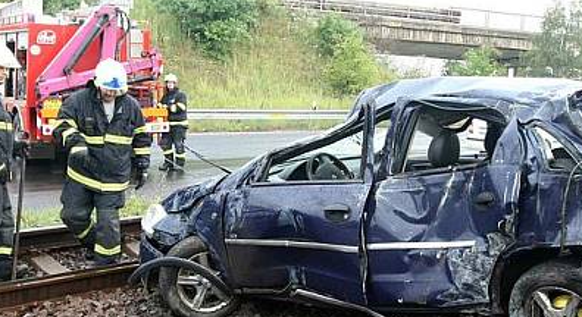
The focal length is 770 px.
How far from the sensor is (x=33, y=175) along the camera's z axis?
520 inches

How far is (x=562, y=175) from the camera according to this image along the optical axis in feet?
12.8

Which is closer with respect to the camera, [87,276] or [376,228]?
[376,228]

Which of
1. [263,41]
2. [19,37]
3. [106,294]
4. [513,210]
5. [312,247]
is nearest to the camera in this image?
[513,210]

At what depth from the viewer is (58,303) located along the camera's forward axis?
6002 mm

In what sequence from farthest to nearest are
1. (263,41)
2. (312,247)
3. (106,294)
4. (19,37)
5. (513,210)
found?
(263,41)
(19,37)
(106,294)
(312,247)
(513,210)

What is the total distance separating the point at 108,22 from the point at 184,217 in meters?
8.47

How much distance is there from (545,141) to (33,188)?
9223 millimetres

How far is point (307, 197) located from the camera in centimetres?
476

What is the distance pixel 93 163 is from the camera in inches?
258

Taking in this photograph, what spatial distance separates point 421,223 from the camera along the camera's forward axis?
4.29 metres

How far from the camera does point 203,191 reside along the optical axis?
547 cm

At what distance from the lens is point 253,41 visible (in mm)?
30604

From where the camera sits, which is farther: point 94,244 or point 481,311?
point 94,244

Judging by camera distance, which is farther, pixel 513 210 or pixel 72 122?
pixel 72 122

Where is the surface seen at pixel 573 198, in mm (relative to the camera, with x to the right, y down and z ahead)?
(1463, 205, 3866)

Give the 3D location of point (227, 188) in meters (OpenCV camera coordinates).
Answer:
(-0.42, 0.21, 5.24)

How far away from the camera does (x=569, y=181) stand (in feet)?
12.6

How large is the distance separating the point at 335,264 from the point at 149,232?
1637 mm

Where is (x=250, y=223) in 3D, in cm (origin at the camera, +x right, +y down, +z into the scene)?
(-26, 42, 499)

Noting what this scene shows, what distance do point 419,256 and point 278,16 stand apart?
28.6m

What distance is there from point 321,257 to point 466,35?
3498 cm

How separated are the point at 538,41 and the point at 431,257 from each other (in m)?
29.5
